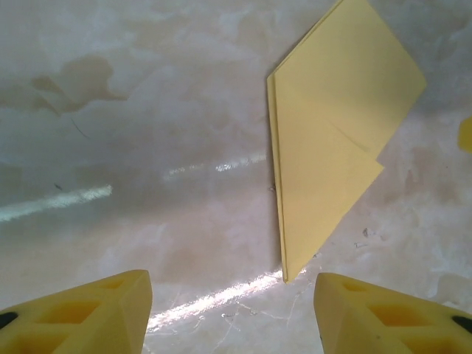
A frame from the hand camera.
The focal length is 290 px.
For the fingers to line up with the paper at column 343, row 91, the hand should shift 7.8 cm right.
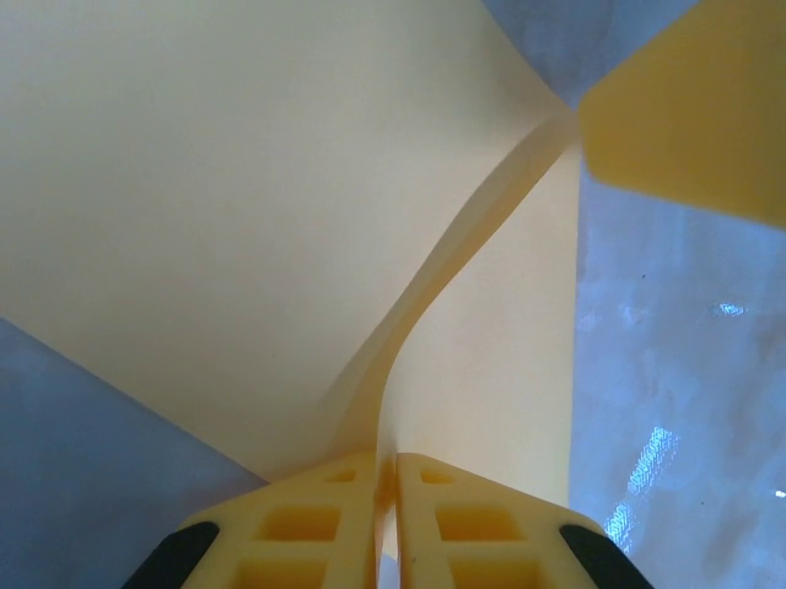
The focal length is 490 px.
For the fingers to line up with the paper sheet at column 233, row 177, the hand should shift 2.6 cm left.
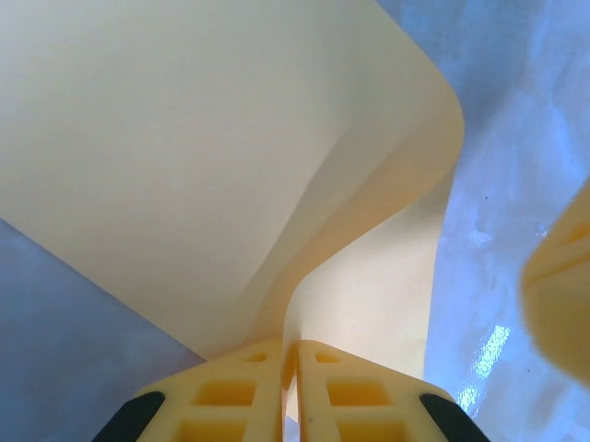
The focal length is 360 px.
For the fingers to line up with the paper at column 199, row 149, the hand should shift 2.1 cm left.
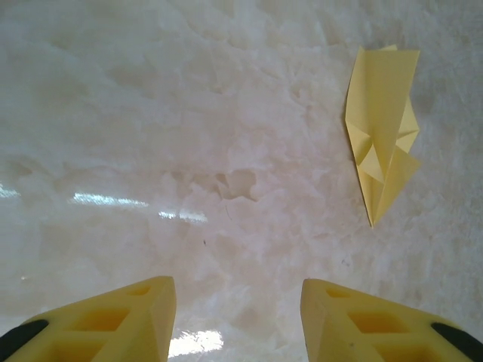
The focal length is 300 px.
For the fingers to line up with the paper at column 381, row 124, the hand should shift 15.0 cm right.
